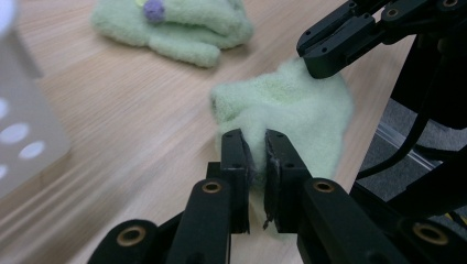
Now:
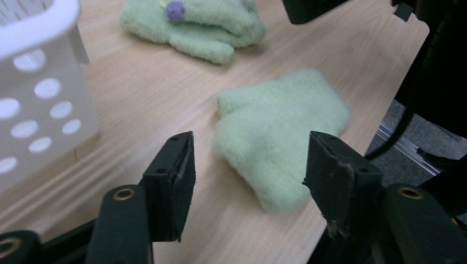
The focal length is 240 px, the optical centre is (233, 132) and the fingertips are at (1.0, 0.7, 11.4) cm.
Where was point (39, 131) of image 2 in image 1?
out of view
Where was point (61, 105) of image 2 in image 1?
[13, 127]
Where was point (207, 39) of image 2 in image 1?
[191, 40]
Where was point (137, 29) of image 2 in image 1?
[111, 31]
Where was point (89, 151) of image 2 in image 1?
[58, 174]
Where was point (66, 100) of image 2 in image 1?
[19, 121]
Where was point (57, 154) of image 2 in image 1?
[19, 181]
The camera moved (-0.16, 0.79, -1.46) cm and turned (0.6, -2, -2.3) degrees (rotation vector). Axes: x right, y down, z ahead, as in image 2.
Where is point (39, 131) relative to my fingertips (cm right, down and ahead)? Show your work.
Match in image 1: out of view, so can't triangulate
Estimated depth: about 10.4 cm
Right of the camera = (x - centre x) * depth / focal length = (39 - 233) * 10.4 / 240 = -8.4 cm
Down from the camera = (y - centre y) * depth / focal length = (131 - 132) * 10.4 / 240 = 0.0 cm
Offset = (right, down, depth) - fingertips = (-8.4, 0.0, 10.4) - (1.0, 0.7, 11.4) = (-9.4, -0.7, -1.0) cm
Between the fingers? no
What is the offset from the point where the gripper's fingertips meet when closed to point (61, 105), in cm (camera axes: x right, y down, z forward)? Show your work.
Match in image 1: (13, 127)
Lens distortion: small
Without the rotation = (13, 127) rotated by (-0.6, 2, 2.3) degrees = (28, 121)
Disparity in x = 28 - 61 = -33 px
Pixels from centre = 28 - 233 = -205 px
Depth = (focal length * move right - pixels from centre * move ahead) / disparity = (240 * (-0.16) - (-205) * (-1.46)) / (-33) = (-38.4 - 299.3) / (-33) = -337.7 / (-33) = 10.2 cm
Right of the camera = (x - centre x) * depth / focal length = (61 - 233) * 10.2 / 240 = -7.3 cm
Down from the camera = (y - centre y) * depth / focal length = (105 - 132) * 10.2 / 240 = -1.1 cm
Offset = (right, down, depth) - fingertips = (-7.3, -1.1, 10.2) - (1.0, 0.7, 11.4) = (-8.3, -1.8, -1.2) cm
Between the fingers? no
